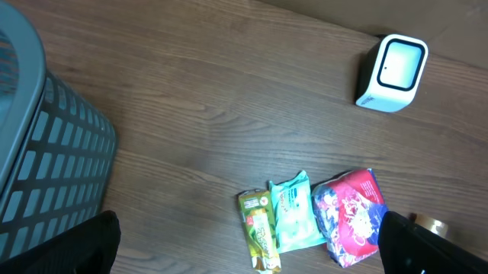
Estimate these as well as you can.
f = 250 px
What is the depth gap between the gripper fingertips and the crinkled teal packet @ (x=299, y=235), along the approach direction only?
~24.2cm
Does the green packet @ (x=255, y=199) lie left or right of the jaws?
Right
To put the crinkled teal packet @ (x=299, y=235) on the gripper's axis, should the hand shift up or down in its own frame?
Down
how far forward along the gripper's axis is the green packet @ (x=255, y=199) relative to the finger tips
~26.2cm
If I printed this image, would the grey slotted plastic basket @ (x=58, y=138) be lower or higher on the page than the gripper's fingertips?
Higher
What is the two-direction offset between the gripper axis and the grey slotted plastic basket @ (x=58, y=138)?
Left by 19.0cm; down by 3.8cm
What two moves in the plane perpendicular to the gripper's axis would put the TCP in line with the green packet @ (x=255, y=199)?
Right by 1.7cm; down by 20.7cm
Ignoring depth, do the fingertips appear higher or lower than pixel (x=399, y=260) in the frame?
Higher
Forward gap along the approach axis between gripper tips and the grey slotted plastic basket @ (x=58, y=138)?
~15.3cm
